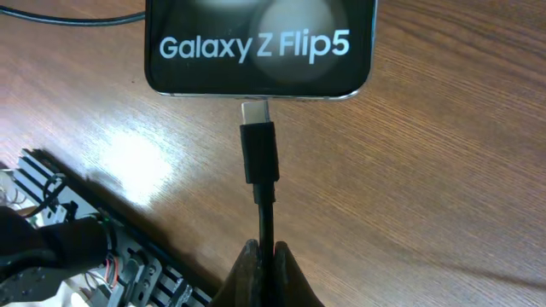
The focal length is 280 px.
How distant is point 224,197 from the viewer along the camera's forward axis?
31.7 cm

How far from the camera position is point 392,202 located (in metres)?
0.26

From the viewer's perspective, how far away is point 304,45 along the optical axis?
7.7 centimetres

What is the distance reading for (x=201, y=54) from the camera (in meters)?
0.09

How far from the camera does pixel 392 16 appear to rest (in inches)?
10.22

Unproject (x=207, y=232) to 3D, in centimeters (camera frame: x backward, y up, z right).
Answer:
(-32.4, -9.3, -7.4)

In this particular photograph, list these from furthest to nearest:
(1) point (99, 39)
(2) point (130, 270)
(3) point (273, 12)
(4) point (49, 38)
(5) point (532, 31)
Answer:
(4) point (49, 38), (1) point (99, 39), (2) point (130, 270), (5) point (532, 31), (3) point (273, 12)

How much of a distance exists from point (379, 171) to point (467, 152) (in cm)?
7.5

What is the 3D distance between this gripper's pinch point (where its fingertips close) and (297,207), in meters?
0.20

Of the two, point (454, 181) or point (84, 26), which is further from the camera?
point (84, 26)

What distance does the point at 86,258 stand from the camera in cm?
30.2

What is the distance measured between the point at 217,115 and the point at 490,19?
0.27 metres

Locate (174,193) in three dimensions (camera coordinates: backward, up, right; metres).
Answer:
(-0.340, -0.050, -0.118)

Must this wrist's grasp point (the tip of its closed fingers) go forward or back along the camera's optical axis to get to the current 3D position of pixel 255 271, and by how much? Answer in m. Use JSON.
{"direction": "back", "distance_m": 0.025}

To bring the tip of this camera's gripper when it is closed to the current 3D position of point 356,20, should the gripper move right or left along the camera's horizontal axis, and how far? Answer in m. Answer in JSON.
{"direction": "right", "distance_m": 0.023}

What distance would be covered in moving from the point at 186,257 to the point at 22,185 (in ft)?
0.98

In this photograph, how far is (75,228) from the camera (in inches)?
12.18

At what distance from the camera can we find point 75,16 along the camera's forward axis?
404 mm

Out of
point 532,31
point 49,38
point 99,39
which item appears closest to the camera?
point 532,31

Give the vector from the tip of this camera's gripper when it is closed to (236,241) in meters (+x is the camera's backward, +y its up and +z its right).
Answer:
(-0.216, -0.065, -0.038)

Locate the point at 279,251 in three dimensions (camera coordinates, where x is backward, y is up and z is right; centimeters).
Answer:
(-8.2, -2.9, 0.3)

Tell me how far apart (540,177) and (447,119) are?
0.08 m

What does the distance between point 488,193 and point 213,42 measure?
0.26 meters

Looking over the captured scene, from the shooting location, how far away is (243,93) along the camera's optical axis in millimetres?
83

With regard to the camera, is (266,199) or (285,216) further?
(285,216)

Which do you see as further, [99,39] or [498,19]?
[99,39]

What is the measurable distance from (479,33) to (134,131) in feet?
1.27
